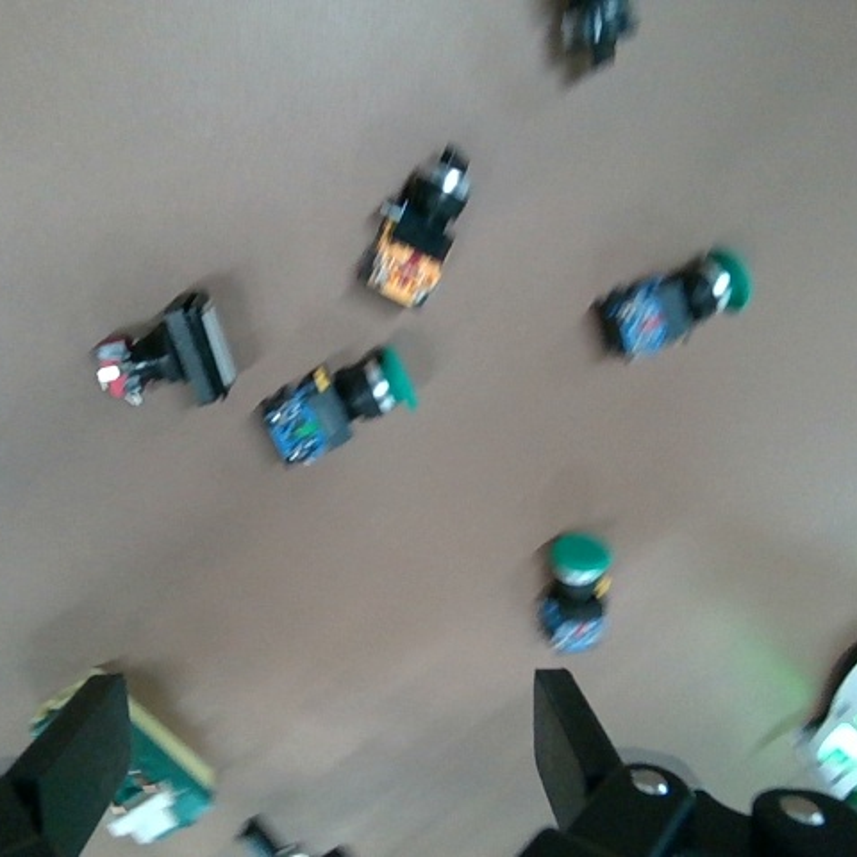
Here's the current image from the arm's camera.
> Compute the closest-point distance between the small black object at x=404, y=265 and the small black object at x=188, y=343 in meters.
0.074 meters
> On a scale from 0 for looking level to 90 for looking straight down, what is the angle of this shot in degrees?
62 deg
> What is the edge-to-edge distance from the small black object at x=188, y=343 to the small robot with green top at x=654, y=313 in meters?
0.203 meters
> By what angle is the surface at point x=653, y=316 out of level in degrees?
8 deg
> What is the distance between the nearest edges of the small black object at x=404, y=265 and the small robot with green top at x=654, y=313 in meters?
0.102 meters
